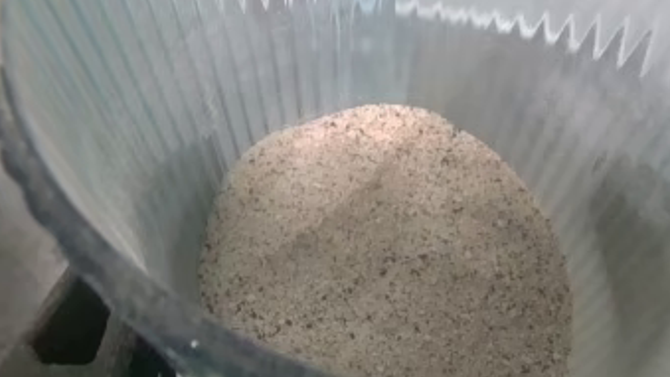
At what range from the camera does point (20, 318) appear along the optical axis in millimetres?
197

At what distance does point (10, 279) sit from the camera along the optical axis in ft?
0.667

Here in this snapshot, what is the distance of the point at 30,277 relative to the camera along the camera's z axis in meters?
0.204

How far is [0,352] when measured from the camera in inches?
7.50

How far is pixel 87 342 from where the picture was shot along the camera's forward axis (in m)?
0.083

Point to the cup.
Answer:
(669, 97)
